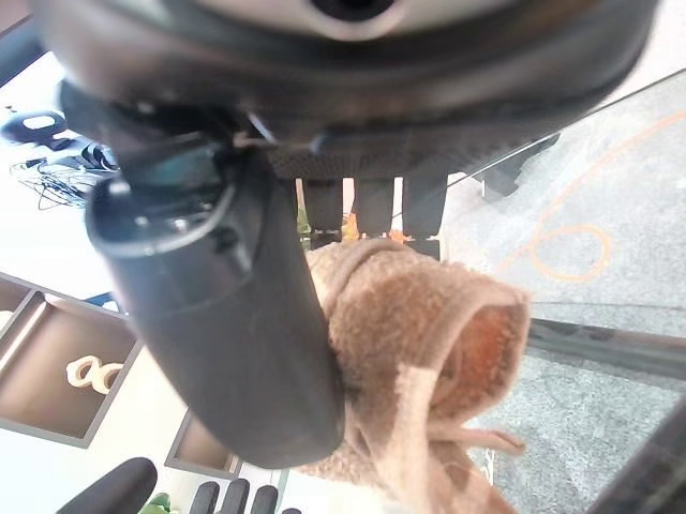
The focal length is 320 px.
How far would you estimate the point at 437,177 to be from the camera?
3.62 inches

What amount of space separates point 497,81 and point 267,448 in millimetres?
86

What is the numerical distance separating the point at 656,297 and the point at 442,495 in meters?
0.569

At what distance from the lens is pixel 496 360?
91 millimetres

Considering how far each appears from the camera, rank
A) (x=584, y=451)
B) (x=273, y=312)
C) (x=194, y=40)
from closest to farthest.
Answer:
(x=194, y=40) → (x=273, y=312) → (x=584, y=451)

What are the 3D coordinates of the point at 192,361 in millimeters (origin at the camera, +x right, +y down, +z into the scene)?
(-29, 18, 62)

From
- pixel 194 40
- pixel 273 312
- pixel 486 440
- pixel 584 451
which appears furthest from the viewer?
pixel 584 451

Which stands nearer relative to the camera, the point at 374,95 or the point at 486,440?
the point at 374,95

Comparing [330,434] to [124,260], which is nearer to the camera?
[124,260]

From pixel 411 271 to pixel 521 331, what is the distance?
3.6 centimetres

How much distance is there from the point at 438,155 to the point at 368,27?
2.7cm

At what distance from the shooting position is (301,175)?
69 mm

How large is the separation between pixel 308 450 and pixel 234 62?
82 mm

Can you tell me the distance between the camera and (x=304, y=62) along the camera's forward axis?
4.4 centimetres

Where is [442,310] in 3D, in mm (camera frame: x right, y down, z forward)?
(23, 10, 76)

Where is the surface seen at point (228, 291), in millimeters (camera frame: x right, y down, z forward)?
(-20, 4, 56)

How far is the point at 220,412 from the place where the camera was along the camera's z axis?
6.9 centimetres

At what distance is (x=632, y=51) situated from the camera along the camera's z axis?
0.047 meters

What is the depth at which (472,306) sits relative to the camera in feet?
0.255

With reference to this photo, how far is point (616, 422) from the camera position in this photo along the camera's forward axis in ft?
1.387

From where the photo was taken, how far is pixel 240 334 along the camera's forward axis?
0.060 metres
